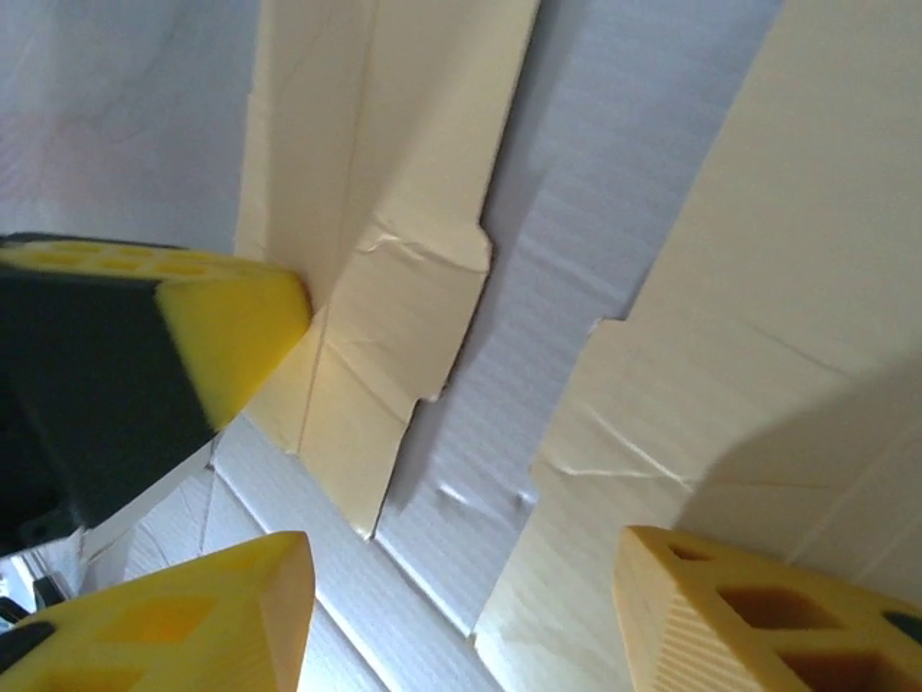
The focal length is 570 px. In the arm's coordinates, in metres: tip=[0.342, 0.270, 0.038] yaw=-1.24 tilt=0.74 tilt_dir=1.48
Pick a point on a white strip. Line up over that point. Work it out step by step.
White strip: at (576, 274)
Where the gripper would land: (547, 504)
Error right in the picture ≈ 0.006 m
Error up in the picture ≈ 0.046 m
Picture right, in the arm's axes = (cos(yaw), sin(yaw)) = (cos(-1.24), sin(-1.24)) = (0.325, -0.946)
Picture up, in the arm's axes = (-sin(yaw), cos(yaw)) = (0.946, 0.325)
Move = error right × picture right + error up × picture up = 0.006 × (0.325, -0.946) + 0.046 × (0.946, 0.325) = (0.045, 0.009) m
New position = tip + move = (0.342, 0.270) + (0.045, 0.009) = (0.387, 0.279) m
Length of the move = √(0.045² + 0.009²) = 0.046 m
Already lined up (within 0.02 m)? 0.046 ≥ 0.02, so no
